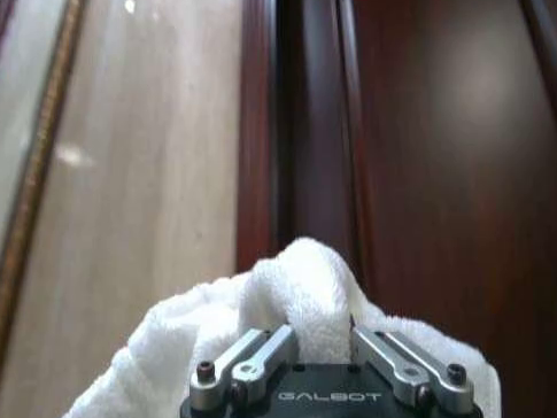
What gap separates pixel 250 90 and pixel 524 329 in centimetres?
57.5

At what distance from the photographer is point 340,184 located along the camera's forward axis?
2.450 feet

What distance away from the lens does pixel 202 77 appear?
32.79 inches

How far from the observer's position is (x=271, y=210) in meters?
0.649

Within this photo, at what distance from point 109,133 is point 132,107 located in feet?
0.223

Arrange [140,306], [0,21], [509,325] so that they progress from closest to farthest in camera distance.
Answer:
[509,325] → [140,306] → [0,21]

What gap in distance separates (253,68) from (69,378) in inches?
21.82

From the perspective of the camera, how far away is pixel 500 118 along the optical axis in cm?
68.3

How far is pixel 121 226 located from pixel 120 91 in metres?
0.274

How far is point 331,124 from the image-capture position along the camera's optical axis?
0.795 metres

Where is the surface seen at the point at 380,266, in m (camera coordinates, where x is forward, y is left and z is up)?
(0.672, -0.187, -0.078)

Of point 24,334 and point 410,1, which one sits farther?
point 410,1

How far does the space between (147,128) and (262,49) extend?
0.287 meters

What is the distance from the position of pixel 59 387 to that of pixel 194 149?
1.337ft

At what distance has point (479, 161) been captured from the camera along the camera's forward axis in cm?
67.2

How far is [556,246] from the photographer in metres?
0.588

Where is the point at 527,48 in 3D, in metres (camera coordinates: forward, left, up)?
(0.706, -0.496, 0.239)

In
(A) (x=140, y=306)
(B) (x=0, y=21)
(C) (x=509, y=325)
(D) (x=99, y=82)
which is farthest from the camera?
(B) (x=0, y=21)

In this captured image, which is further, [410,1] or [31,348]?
[410,1]

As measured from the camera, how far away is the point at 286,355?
0.144 m

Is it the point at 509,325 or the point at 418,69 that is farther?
the point at 418,69

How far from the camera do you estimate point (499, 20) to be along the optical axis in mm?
746

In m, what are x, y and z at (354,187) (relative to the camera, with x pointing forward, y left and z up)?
(0.736, -0.152, 0.033)
